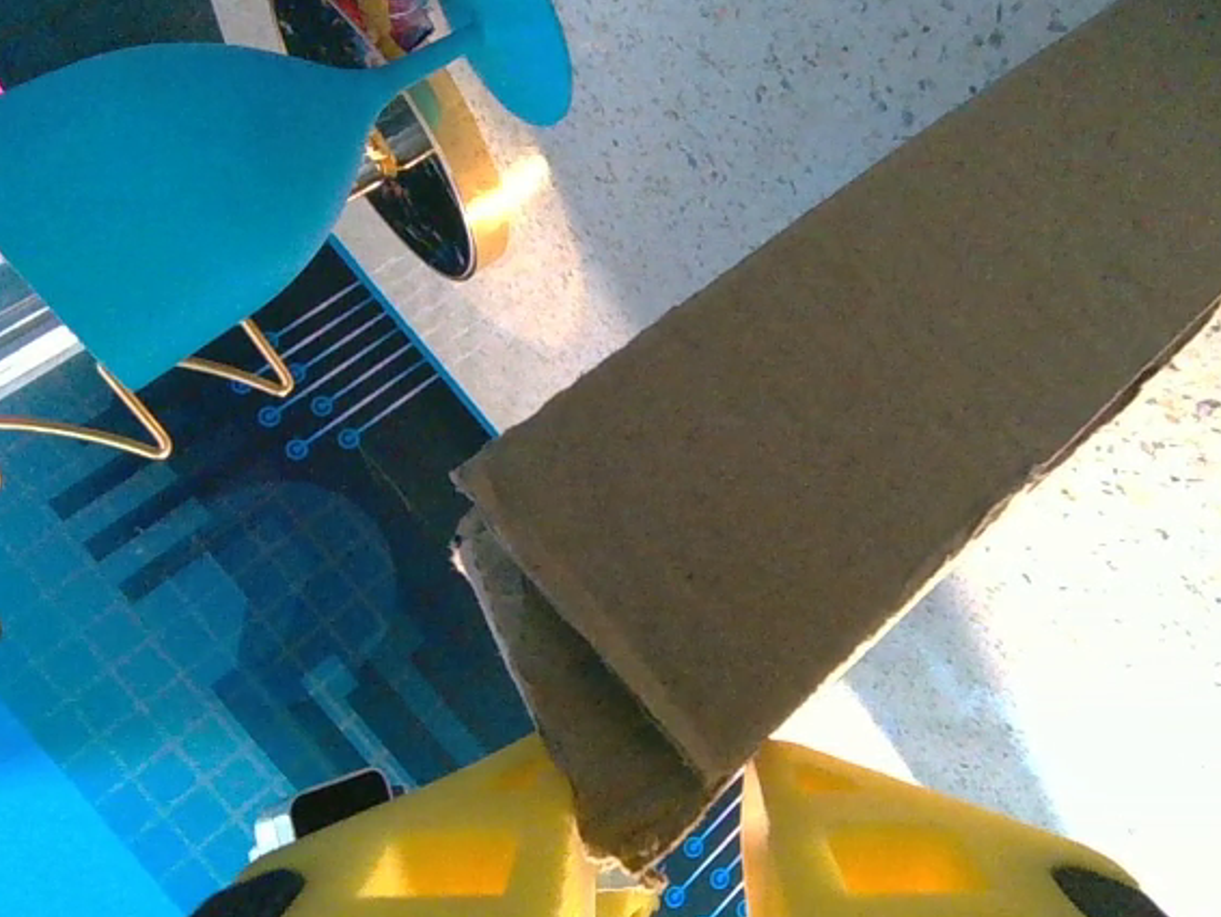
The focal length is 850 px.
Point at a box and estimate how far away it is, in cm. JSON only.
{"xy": [874, 415], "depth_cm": 8.7}
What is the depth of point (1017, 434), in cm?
8.8
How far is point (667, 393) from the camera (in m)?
0.086
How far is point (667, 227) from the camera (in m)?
0.294
